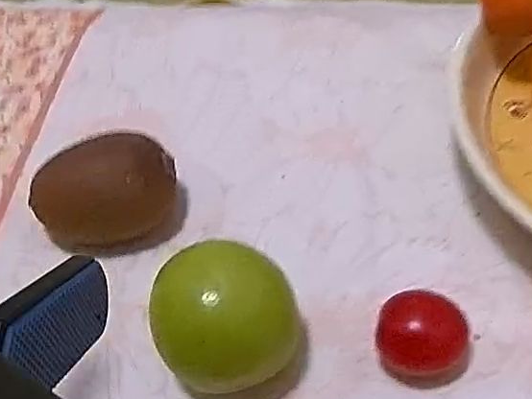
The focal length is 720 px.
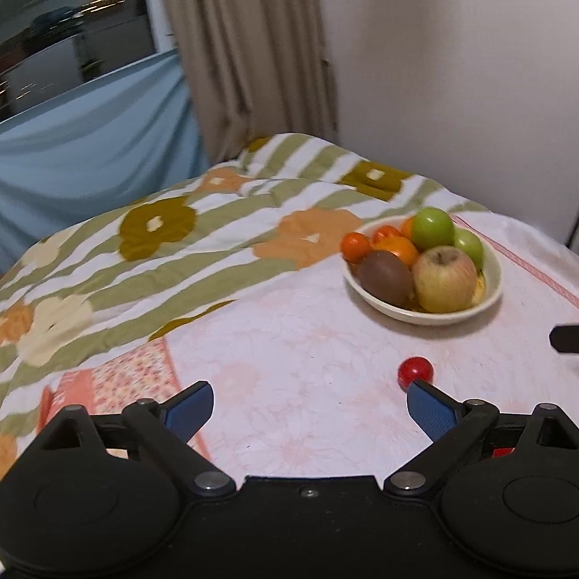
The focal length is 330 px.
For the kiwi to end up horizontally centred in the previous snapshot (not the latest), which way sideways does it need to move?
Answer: Right
